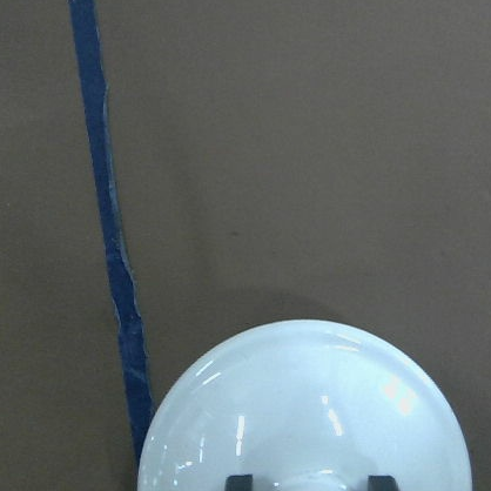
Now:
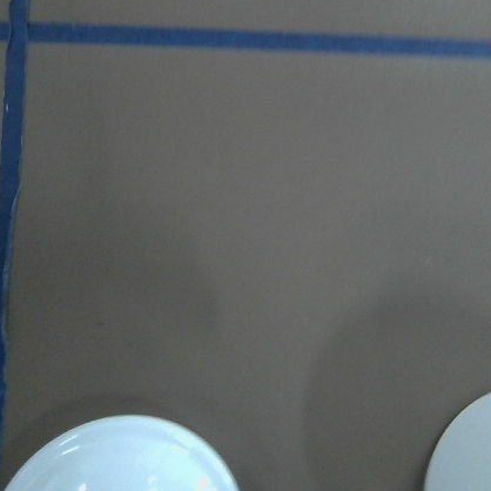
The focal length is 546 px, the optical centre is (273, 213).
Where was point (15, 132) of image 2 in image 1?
[88, 22]
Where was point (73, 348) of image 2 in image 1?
[207, 265]
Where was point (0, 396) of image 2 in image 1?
[136, 332]
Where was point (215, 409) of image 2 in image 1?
[385, 310]
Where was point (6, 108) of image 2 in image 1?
out of view
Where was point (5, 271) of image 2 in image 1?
[111, 189]
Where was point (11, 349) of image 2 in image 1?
[137, 277]
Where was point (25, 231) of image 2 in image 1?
[124, 139]
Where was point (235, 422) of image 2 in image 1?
[411, 322]
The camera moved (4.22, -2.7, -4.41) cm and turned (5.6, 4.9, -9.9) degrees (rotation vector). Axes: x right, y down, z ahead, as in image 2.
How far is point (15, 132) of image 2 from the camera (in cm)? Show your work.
Same point in image 1: (88, 22)
Lens distortion: small
Without the rotation = (88, 22) rotated by (-5.6, -4.9, 9.9) degrees = (73, 43)
Parallax in y = 43 - 132 = -89 px
Pixels from centre = 43 - 213 = -170 px
Depth = (focal length * move down - pixels from centre * move ahead) / parallax = (546 * (-2.7) - (-170) * (-4.41)) / (-89) = (-1474.2 - 749.7) / (-89) = -2223.9 / (-89) = 25.0 cm
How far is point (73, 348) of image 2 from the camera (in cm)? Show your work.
Same point in image 1: (207, 265)
Lens distortion: small
Without the rotation = (207, 265) rotated by (-5.6, -4.9, 9.9) degrees = (145, 304)
Parallax in x = 145 - 73 = 72 px
Pixels from centre = 145 - 273 = -128 px
Depth = (focal length * move right - pixels from centre * move ahead) / parallax = (546 * 4.22 - (-128) * (-4.41)) / 72 = (2304.12 - 564.48) / 72 = 1739.64 / 72 = 24.2 cm
